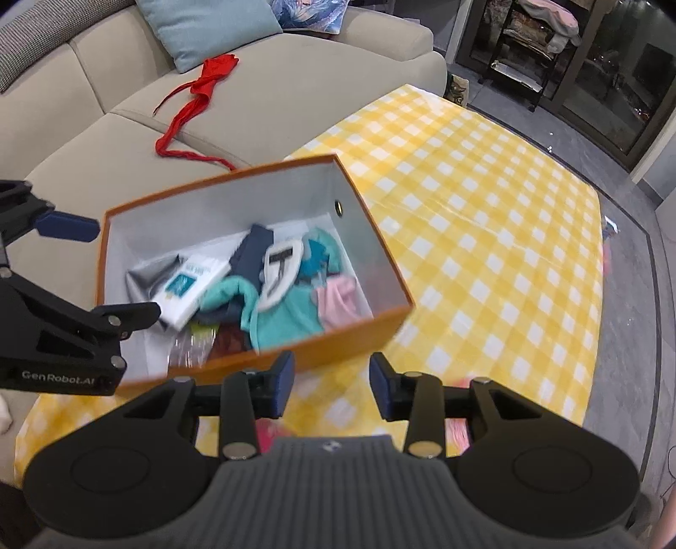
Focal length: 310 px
If I'm looking through this camera, how far away is the beige sofa at [296, 93]?
A. 2.577 m B. 0.316 m C. 0.636 m D. 1.281 m
C
Looking at this photo, what's the depth of the folded navy cloth at [252, 251]?
A. 0.404 m B. 0.198 m
A
Tell me which of the surface at [203, 255] and the red ribbon-like cloth at [199, 101] sits nearer to the lens.
A. the surface at [203, 255] B. the red ribbon-like cloth at [199, 101]
A
Which has the lower depth value, the dark tag at [281, 255] or the surface at [256, 137]?
A. the dark tag at [281, 255] B. the surface at [256, 137]
A
Is the teal plush garment at [287, 315] nearer to the point the photo was taken from than the surface at [454, 241]?
A. No B. Yes
B
Is the surface at [364, 28] located more distant from the camera compared to the surface at [586, 376]?
A. Yes B. No
A
